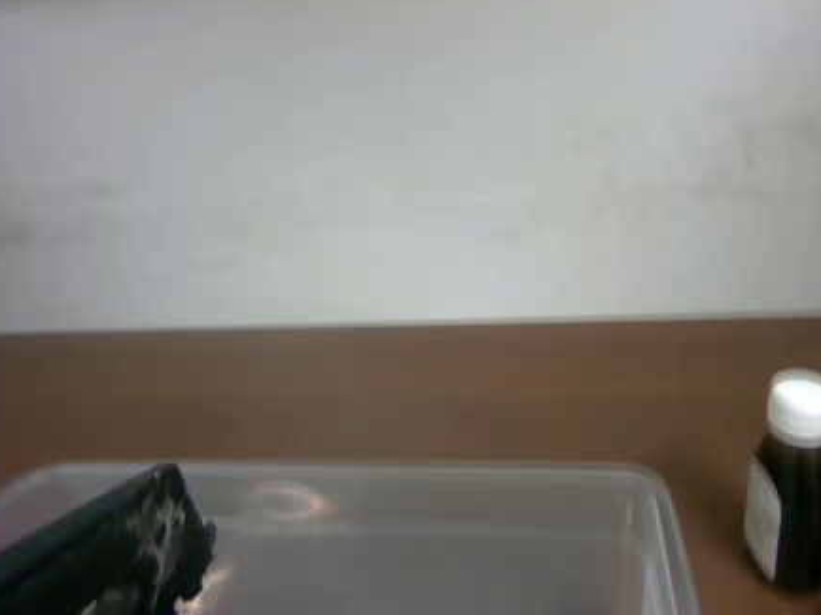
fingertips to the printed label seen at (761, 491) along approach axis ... 0.172 m
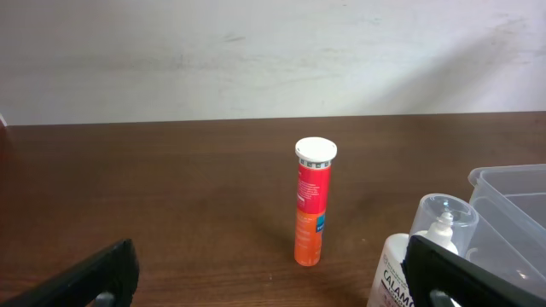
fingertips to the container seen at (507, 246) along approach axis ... 0.109 m
